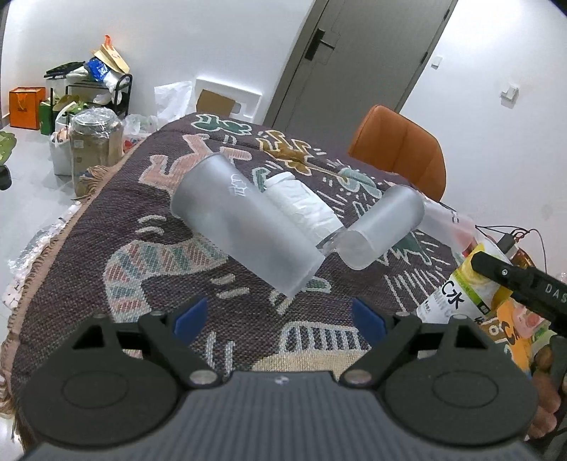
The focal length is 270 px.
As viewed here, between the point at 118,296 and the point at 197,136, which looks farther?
the point at 197,136

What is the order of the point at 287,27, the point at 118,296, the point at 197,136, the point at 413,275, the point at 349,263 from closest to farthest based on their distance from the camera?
the point at 118,296, the point at 349,263, the point at 413,275, the point at 197,136, the point at 287,27

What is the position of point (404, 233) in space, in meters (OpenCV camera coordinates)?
(0.191, -0.006, 0.376)

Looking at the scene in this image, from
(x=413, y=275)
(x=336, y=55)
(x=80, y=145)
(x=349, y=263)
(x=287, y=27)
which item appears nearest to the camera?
(x=349, y=263)

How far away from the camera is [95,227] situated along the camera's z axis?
22.3 centimetres

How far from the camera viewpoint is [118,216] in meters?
0.244

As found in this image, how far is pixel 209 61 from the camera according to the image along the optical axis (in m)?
1.348

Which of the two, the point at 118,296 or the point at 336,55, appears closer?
the point at 118,296

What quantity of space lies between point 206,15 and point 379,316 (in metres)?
1.780

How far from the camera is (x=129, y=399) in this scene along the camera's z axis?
45 millimetres

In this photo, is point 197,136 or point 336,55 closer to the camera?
point 197,136

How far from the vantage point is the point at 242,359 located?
19.5 centimetres

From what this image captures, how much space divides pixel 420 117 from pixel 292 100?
846 mm

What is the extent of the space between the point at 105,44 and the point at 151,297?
1.855 meters

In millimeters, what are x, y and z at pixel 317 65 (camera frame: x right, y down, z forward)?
(231, -1087, 1410)

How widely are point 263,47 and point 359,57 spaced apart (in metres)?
0.622

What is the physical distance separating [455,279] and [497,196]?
1025 mm

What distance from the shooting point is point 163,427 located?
1.53 inches

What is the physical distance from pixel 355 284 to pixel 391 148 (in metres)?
0.732

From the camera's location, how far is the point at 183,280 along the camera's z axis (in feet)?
0.743

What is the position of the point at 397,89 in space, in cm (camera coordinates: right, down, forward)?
(82.1, -103.9, 151.1)

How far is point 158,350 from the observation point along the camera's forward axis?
69 mm

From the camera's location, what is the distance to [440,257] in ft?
1.459
